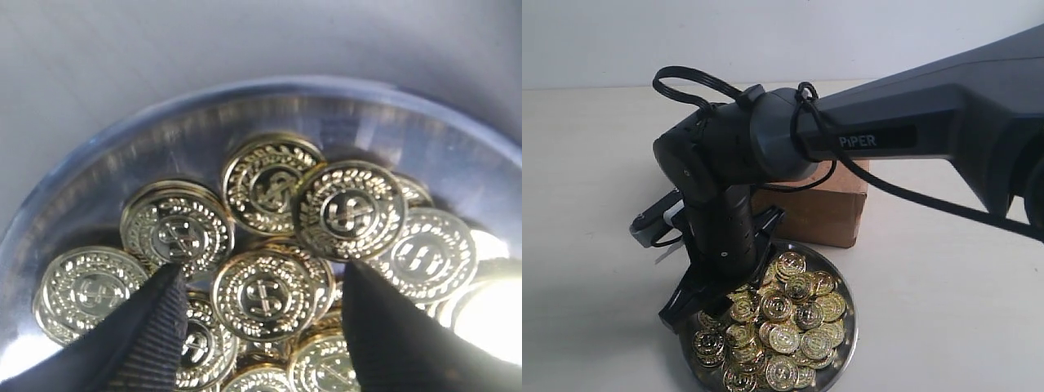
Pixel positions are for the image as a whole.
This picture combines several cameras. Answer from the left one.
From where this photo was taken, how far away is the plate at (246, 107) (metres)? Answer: Maybe 0.111 metres.
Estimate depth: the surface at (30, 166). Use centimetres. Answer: Approximately 12.8 centimetres.
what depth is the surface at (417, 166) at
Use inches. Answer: It's about 4.6 inches away.
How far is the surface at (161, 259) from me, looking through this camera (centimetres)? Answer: About 12.5 centimetres from the camera.
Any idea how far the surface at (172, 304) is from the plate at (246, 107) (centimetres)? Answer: Estimated: 5.5 centimetres.
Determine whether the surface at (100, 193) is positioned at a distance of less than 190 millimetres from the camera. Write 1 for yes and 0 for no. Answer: 1
